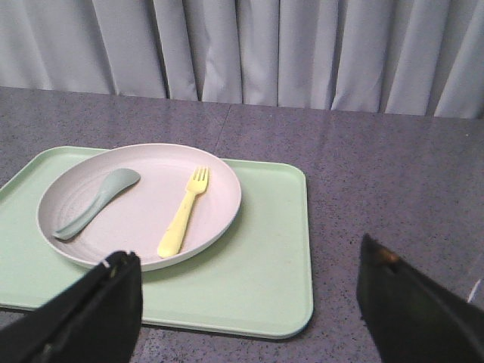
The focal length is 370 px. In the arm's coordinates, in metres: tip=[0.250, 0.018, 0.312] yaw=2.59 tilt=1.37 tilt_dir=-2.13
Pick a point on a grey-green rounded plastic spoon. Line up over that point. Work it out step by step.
Grey-green rounded plastic spoon: pixel (118, 179)
Spot straight below the gripper: below the image
Error right in the image ≈ -0.160 m
Error up in the image ≈ 0.314 m
Image right, in the arm's axes = (cos(yaw), sin(yaw)) = (cos(2.59), sin(2.59)) = (-0.852, 0.524)
Image up, in the arm's axes = (-sin(yaw), cos(yaw)) = (-0.524, -0.852)
Move = error right × image right + error up × image up = -0.160 × (-0.852, 0.524) + 0.314 × (-0.524, -0.852) = (-0.028, -0.351) m
New position = tip + move = (0.250, 0.018) + (-0.028, -0.351) = (0.222, -0.333) m
Length of the move = √((-0.028)² + (-0.351)²) = 0.352 m
Lined up before the move (within 0.02 m)? 0.352 ≥ 0.02, so no
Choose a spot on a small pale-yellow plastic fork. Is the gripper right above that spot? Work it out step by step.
Small pale-yellow plastic fork: pixel (170, 243)
Spot straight below the gripper: below the image
Error right in the image ≈ -0.078 m
Error up in the image ≈ 0.208 m
Image right, in the arm's axes = (cos(yaw), sin(yaw)) = (cos(2.59), sin(2.59)) = (-0.852, 0.524)
Image up, in the arm's axes = (-sin(yaw), cos(yaw)) = (-0.524, -0.852)
Move = error right × image right + error up × image up = -0.078 × (-0.852, 0.524) + 0.208 × (-0.524, -0.852) = (-0.043, -0.218) m
New position = tip + move = (0.250, 0.018) + (-0.043, -0.218) = (0.207, -0.200) m
Length of the move = √((-0.043)² + (-0.218)²) = 0.222 m
Lined up (within 0.02 m)? 0.222 ≥ 0.02, so no
